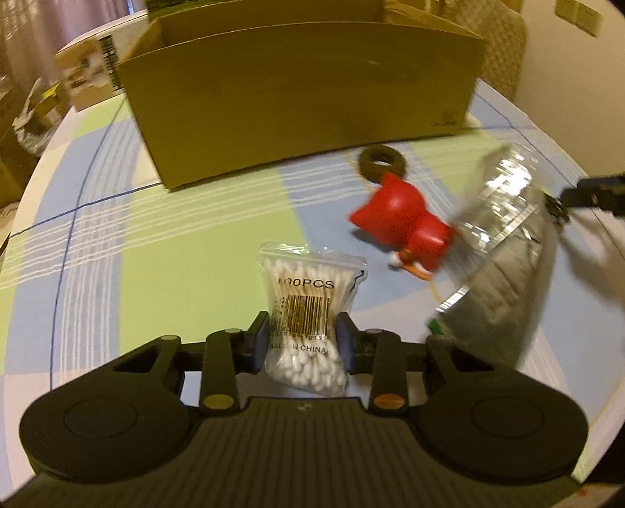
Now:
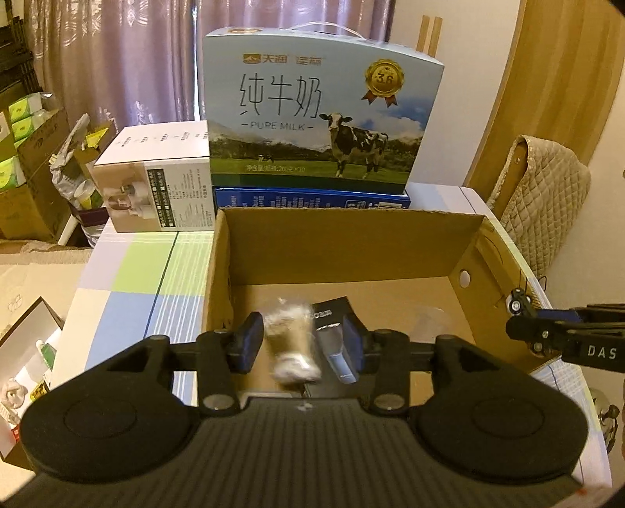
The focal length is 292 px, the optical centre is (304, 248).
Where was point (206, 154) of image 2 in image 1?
[145, 13]
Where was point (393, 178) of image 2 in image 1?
out of view
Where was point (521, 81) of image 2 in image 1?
out of view
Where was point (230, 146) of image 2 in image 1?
out of view
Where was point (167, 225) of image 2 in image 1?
[118, 87]
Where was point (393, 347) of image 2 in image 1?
on the gripper
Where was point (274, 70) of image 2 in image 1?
out of view
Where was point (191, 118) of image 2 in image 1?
hidden
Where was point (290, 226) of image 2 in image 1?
[211, 19]
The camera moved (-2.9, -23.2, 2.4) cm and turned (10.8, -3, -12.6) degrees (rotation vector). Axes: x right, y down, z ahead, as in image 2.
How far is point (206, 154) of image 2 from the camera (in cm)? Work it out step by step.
Same point in image 1: (145, 13)
Lens distortion: too large to triangulate
Estimated depth ≈ 35.1 cm
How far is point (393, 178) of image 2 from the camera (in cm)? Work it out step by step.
Same point in image 1: out of view, so can't triangulate
Estimated depth ≈ 38.4 cm
